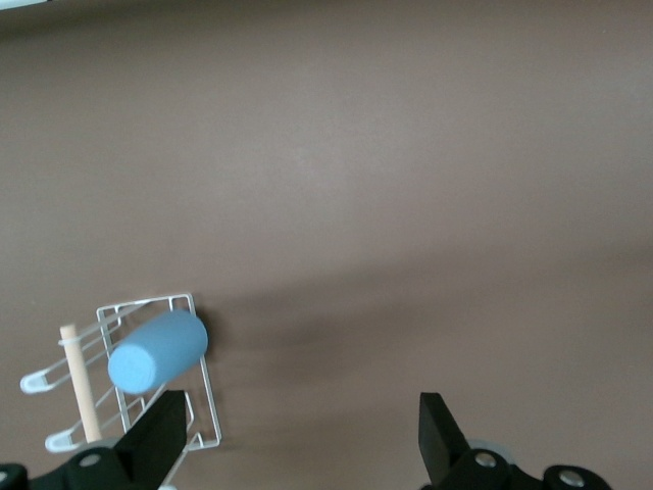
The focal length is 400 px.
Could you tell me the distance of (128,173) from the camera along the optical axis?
53.9 cm

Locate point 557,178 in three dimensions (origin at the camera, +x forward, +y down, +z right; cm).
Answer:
(54.5, -9.9, 31.6)

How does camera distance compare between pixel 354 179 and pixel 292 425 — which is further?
pixel 292 425

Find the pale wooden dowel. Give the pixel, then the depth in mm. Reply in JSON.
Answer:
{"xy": [80, 393], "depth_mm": 410}

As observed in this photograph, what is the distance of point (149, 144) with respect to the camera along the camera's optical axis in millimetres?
535

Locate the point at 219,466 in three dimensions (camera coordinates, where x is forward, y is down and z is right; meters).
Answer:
(0.589, 0.325, -0.165)

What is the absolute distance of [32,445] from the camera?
22.93 inches

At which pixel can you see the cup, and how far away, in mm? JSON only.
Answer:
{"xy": [156, 353], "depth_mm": 433}

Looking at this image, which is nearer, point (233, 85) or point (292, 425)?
point (233, 85)

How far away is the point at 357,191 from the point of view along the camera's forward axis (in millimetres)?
545

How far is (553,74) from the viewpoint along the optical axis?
1.734 ft

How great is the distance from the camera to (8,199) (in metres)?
0.54

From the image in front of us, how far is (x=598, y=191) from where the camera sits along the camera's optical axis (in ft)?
1.80

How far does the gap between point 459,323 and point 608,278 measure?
0.730 ft

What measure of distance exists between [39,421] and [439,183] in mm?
675

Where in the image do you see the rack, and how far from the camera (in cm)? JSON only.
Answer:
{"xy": [207, 406], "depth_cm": 57.7}

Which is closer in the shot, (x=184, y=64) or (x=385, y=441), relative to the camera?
(x=184, y=64)

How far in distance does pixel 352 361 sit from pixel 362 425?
99mm

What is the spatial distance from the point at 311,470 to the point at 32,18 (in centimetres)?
73.4

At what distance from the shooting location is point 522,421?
1.919 ft
